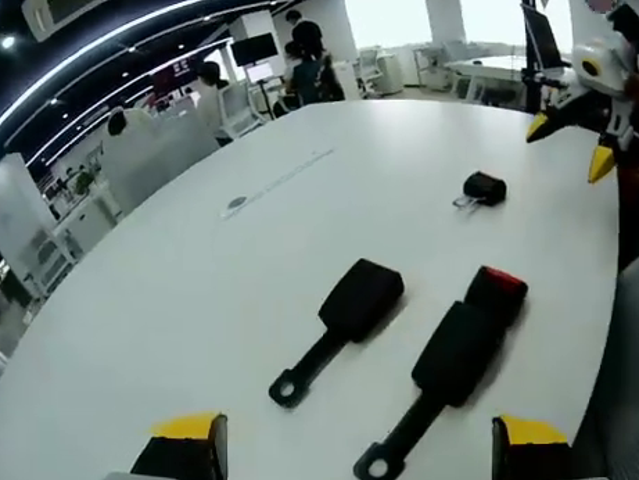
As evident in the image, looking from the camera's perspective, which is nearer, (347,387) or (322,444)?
(322,444)

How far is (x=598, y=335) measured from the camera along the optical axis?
16.1cm

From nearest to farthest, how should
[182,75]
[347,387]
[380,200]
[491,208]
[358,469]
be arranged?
1. [358,469]
2. [347,387]
3. [491,208]
4. [380,200]
5. [182,75]

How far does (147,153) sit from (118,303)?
797 mm

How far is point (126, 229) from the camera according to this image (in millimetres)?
720

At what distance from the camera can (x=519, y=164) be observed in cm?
40.0

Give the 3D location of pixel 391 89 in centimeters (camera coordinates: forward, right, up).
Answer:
(383.6, 97.6, 224.4)

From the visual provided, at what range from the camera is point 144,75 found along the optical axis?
392.5 cm

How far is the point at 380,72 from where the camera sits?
3.744 m

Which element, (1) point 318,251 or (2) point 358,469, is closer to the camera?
(2) point 358,469

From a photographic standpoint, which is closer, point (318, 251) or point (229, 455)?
point (229, 455)

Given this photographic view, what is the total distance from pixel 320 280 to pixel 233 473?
21.8 cm

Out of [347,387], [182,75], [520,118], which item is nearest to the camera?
[347,387]

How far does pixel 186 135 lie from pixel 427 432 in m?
1.268

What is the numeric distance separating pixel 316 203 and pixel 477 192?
0.780 ft

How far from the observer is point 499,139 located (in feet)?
1.609

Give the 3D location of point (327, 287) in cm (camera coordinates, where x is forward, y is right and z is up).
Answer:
(31.0, 0.9, -5.1)

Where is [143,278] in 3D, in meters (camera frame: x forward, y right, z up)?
(0.465, -0.324, -0.058)

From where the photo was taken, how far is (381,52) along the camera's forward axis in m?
3.795

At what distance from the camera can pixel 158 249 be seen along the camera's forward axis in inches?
20.86

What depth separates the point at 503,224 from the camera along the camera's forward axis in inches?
11.97

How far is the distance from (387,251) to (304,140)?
0.516m

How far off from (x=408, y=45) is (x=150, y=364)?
15.212 ft
